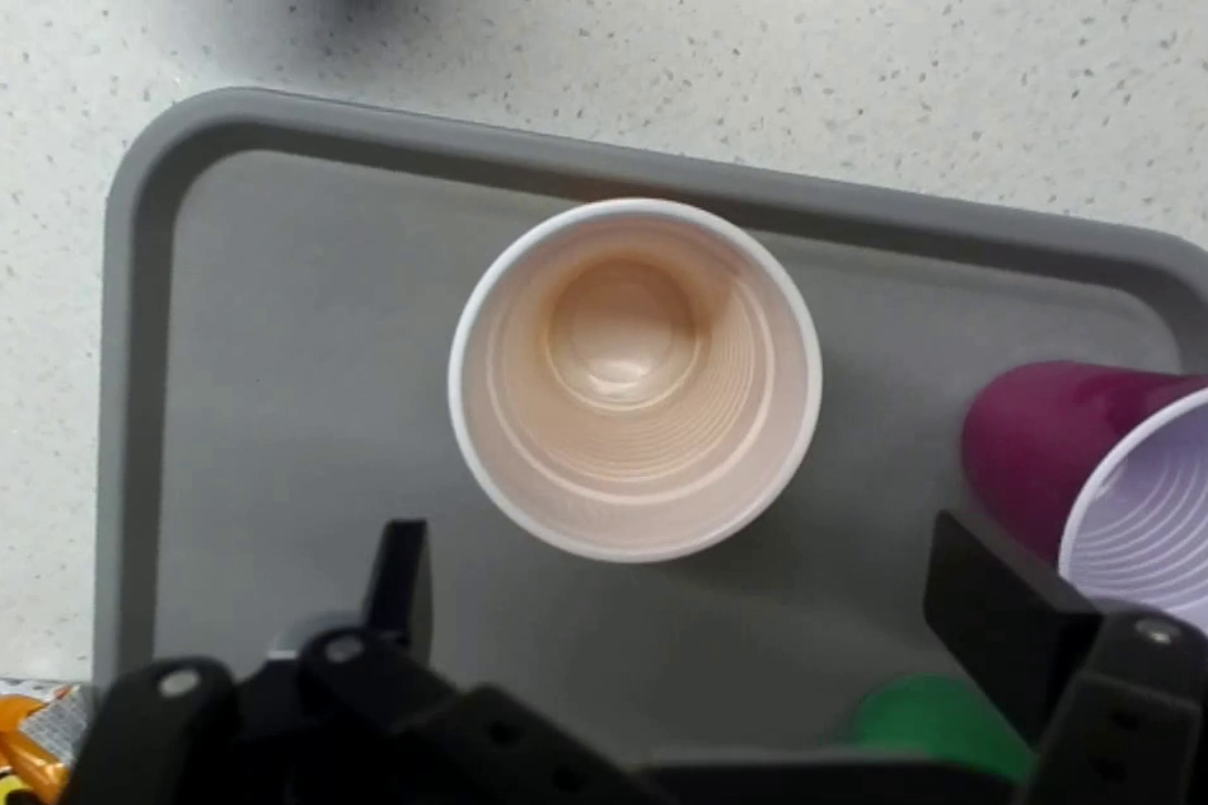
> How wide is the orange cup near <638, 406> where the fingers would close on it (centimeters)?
~9.2 centimeters
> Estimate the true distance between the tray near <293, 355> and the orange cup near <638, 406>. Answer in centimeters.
~13.6 centimeters
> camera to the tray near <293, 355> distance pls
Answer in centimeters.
~36.3 centimeters
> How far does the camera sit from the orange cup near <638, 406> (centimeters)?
~34.7 centimeters
